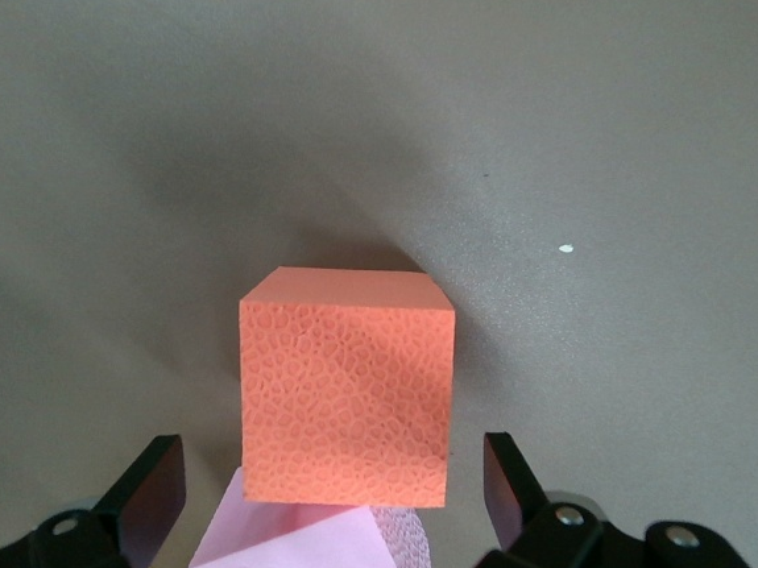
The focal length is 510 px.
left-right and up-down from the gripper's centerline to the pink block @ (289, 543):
Left: 1.2 centimetres, then down: 2.3 centimetres
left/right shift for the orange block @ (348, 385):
Right: 0.6 centimetres
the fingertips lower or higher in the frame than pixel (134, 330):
Lower
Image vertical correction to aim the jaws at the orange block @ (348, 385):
Up
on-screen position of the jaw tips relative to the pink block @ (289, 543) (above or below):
Above
